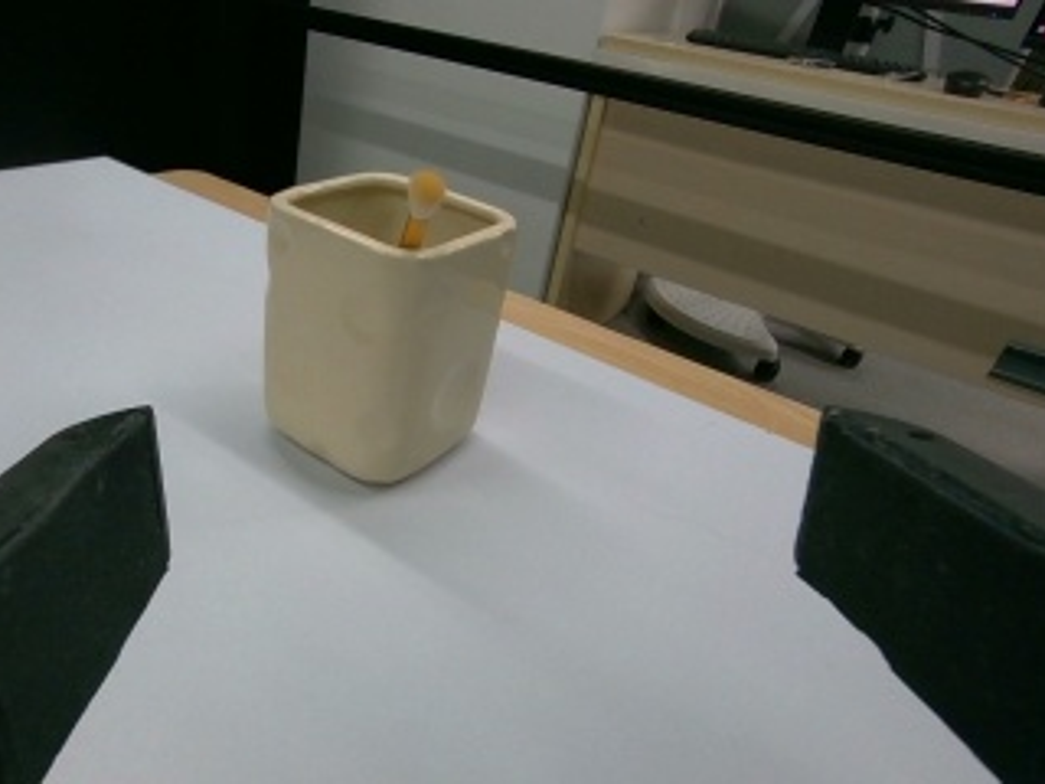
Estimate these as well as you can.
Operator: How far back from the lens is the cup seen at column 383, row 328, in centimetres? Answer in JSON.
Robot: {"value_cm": 25.3}
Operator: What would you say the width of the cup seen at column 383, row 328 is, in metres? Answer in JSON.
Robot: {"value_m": 0.093}
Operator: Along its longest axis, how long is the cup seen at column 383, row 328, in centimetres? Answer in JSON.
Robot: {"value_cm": 13.7}
